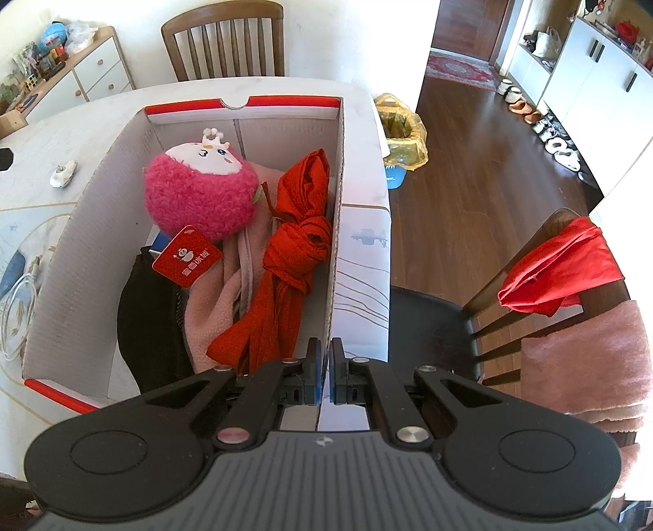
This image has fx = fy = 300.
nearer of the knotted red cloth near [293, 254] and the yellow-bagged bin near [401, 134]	knotted red cloth
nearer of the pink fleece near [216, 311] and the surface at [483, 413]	surface at [483, 413]
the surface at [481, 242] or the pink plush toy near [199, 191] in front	pink plush toy near [199, 191]
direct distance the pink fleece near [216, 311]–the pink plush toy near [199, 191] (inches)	3
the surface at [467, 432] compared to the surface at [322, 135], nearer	surface at [467, 432]
